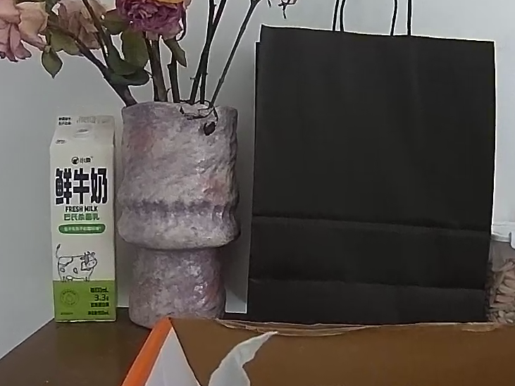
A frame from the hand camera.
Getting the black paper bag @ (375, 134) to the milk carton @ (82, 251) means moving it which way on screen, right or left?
Left.
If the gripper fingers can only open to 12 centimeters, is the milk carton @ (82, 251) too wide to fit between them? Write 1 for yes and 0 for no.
0
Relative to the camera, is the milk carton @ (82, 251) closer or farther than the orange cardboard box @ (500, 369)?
Farther.
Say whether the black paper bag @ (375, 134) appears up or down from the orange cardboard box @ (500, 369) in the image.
Up.
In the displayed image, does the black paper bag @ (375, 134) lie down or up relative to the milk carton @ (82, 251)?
Up.
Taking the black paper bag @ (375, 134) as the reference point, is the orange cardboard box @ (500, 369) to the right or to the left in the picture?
Right.
